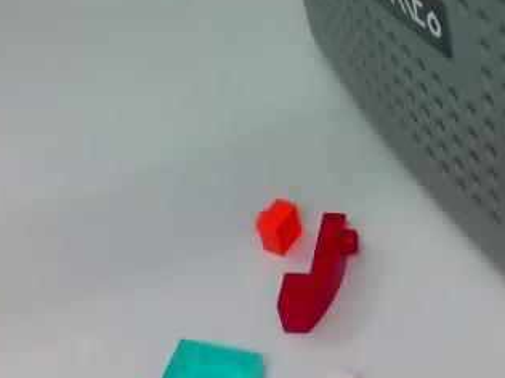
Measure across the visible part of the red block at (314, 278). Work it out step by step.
True size ≈ 4.6 cm
Opposite edges: (283, 327), (347, 228)
Size in pixels = √((347 − 283)² + (327 − 228)²) = 118 px
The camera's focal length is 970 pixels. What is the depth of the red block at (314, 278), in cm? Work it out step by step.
Distance = focal length × true size ÷ size in pixels = 970 × 4.6 ÷ 118 = 37.8 cm
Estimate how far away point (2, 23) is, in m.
0.58
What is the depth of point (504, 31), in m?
0.27
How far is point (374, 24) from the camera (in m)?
0.36
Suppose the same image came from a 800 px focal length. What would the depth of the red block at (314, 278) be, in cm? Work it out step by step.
Distance = focal length × true size ÷ size in pixels = 800 × 4.6 ÷ 118 = 31.2 cm
